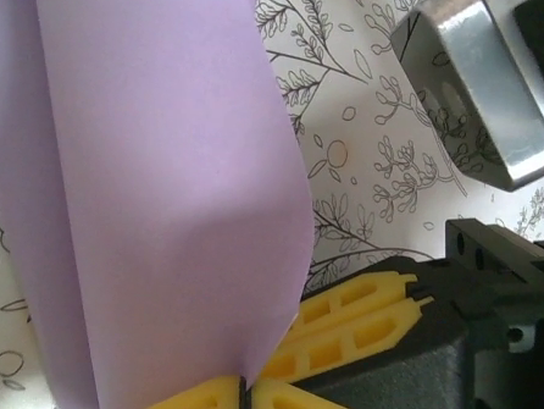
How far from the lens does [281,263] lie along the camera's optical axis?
9.3 centimetres

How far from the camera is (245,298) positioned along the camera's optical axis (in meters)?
0.088

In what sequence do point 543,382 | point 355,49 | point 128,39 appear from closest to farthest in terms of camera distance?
point 128,39 < point 543,382 < point 355,49

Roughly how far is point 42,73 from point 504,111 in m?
0.088

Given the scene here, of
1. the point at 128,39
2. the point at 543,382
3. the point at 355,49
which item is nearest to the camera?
the point at 128,39

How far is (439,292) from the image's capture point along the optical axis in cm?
10.7

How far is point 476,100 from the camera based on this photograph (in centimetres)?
9.3

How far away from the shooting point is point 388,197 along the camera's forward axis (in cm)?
17.3

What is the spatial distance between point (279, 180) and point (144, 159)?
26mm

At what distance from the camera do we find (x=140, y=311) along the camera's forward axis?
8.1 centimetres

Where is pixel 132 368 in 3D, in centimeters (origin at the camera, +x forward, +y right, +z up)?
(8.4, -2.6, -3.0)

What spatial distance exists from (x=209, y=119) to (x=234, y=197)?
0.014 metres

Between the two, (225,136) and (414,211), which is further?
(414,211)

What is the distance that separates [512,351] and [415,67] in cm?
6.2

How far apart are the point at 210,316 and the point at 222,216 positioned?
18 millimetres

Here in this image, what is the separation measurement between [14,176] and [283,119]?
55mm

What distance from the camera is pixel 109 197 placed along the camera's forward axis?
0.078 meters

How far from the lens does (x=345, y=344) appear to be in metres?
0.103

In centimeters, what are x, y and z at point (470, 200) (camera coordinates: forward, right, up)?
(20.8, 8.4, 0.1)

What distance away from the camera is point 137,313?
8.1cm

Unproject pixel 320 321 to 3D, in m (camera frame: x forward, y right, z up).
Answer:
(0.119, 0.012, -0.029)
